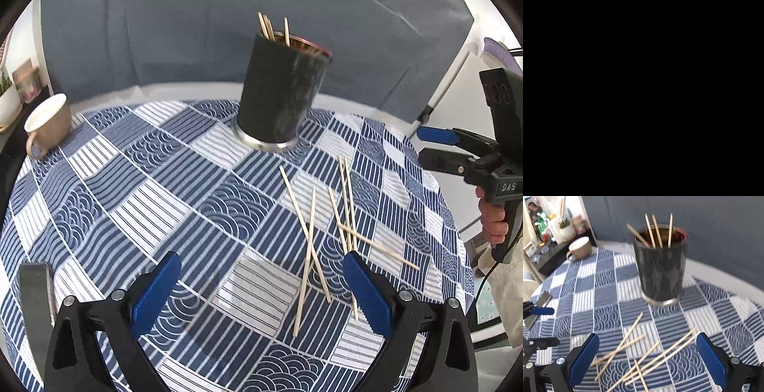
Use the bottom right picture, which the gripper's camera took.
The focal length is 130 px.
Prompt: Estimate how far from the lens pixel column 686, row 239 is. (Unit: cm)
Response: 20.2 cm

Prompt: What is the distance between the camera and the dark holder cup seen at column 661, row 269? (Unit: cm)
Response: 22.5 cm

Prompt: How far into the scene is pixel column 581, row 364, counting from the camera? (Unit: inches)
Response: 2.9 in

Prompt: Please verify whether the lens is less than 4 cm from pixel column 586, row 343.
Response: no

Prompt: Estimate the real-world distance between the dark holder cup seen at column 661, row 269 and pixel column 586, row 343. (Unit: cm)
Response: 17.6 cm

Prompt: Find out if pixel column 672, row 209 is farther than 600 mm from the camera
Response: no

